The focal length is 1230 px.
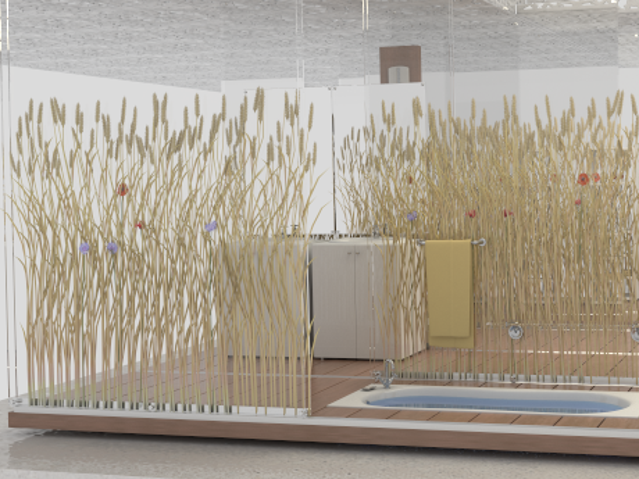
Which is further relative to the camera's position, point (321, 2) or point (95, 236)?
point (321, 2)

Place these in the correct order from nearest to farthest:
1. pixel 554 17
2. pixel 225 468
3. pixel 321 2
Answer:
pixel 225 468, pixel 554 17, pixel 321 2

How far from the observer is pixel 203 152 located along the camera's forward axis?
21.7ft

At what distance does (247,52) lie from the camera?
6.50 m

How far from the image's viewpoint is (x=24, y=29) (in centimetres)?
702

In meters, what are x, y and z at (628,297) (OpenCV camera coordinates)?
(1.79, 0.34, 7.02)

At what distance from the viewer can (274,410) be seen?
6549 millimetres

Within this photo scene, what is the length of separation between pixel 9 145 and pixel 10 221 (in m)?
0.43

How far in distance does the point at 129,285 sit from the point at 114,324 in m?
0.24

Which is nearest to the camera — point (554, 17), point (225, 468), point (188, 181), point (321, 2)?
point (225, 468)

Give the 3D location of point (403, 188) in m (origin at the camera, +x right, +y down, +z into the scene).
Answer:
(0.51, -0.31, 7.52)

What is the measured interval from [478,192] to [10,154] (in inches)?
106

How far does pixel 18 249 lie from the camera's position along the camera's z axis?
7.10m

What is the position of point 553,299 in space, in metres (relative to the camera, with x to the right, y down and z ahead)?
(1.38, 0.36, 7.20)

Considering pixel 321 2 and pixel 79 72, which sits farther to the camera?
pixel 321 2

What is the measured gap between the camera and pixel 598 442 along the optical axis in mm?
5910

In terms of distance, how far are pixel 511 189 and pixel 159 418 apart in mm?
2401

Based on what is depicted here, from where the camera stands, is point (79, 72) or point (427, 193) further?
point (427, 193)

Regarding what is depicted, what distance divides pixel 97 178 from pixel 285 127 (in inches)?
45.1

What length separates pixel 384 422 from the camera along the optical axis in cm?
634

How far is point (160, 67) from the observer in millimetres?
6700

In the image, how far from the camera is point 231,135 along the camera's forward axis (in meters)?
6.56

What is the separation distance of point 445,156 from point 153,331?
201 centimetres
